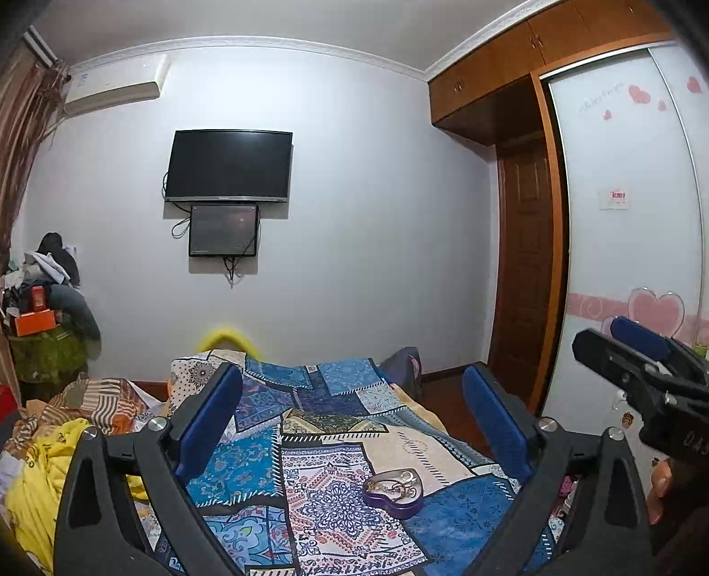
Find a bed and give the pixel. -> 325,454
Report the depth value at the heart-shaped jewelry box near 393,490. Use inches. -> 14.5 in.
